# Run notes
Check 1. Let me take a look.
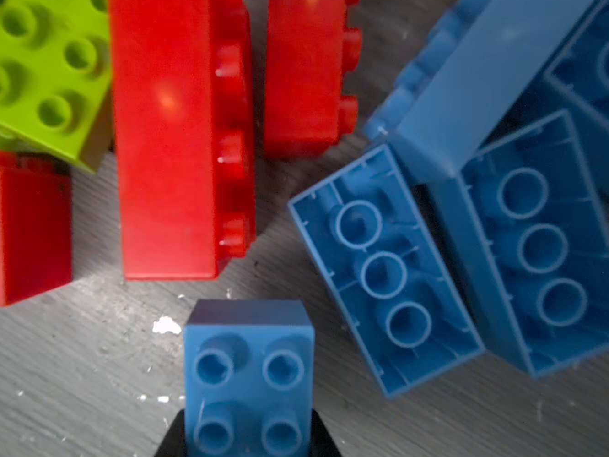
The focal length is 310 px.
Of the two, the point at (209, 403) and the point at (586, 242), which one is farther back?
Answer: I think the point at (586, 242).
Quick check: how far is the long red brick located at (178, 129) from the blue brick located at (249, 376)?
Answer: Approximately 5.5 centimetres.
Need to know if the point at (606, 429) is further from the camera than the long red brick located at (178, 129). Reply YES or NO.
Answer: YES
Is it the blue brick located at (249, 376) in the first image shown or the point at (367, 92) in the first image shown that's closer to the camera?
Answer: Going with the blue brick located at (249, 376) in the first image shown.
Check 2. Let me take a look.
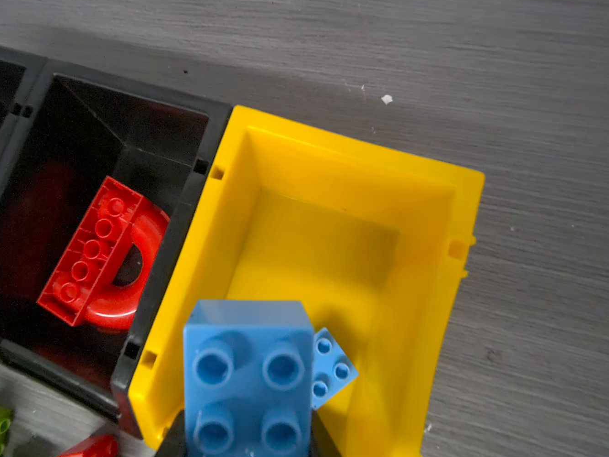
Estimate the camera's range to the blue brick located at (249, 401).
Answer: The depth is 7.0 centimetres.
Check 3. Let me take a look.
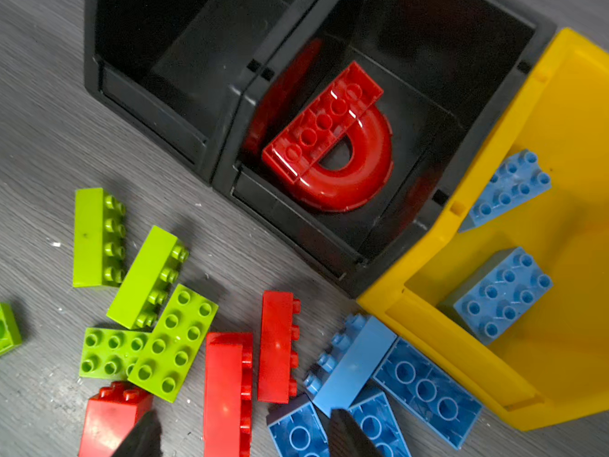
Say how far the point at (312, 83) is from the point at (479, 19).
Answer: I'd say 10.4 centimetres.
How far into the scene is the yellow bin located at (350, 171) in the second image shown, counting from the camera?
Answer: I'd say 16.5 centimetres.
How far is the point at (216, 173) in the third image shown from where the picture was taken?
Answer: Roughly 19.8 centimetres from the viewpoint.
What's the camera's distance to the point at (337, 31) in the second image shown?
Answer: Its depth is about 26.6 centimetres.
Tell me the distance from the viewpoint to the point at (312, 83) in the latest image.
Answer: Approximately 24.6 centimetres.
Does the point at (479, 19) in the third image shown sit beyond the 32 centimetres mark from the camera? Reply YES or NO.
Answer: NO
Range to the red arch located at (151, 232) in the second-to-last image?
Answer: Somewhere near 20.1 centimetres.
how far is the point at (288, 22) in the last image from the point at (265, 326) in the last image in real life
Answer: About 16.8 centimetres.
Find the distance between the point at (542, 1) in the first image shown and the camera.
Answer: That's 8.6 centimetres.
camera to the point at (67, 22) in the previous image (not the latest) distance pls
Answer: About 26.8 centimetres from the camera.
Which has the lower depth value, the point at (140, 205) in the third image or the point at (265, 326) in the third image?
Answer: The point at (265, 326) in the third image.
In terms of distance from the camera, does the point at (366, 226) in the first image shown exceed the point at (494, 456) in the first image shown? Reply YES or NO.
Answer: NO
